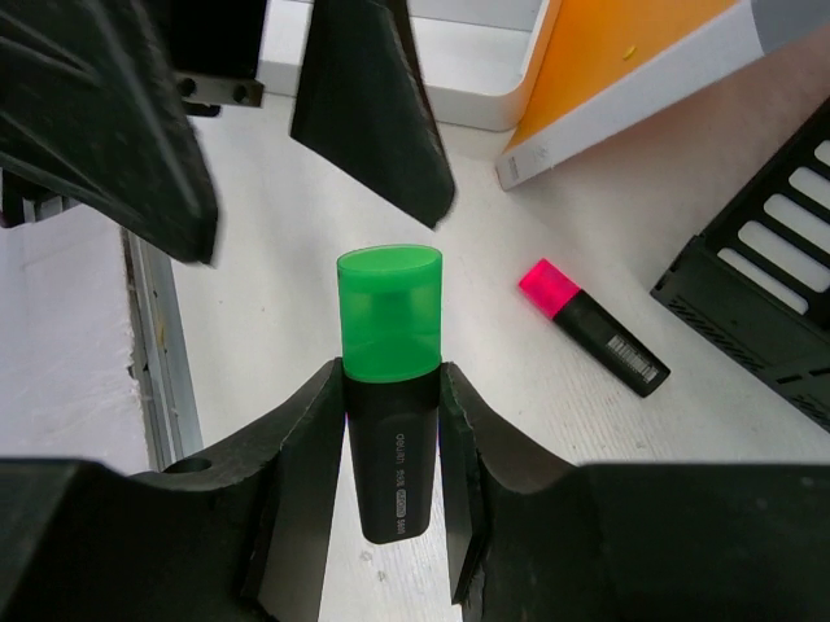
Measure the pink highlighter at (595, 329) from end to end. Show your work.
Actual size ~ 10.4 cm
Edge pixels: (527, 272), (660, 384)
Apparent size = sqrt((660 - 527)**2 + (384 - 272)**2) = 174 px
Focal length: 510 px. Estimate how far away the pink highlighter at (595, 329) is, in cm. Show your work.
Distance from the camera = focal length * actual size / apparent size = 510 * 10.4 / 174 = 30.5 cm
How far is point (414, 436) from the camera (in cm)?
13.7
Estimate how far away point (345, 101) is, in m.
0.166
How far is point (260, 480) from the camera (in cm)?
6.8
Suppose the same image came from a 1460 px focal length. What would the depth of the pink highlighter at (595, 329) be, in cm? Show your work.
Distance from the camera = focal length * actual size / apparent size = 1460 * 10.4 / 174 = 87.3 cm
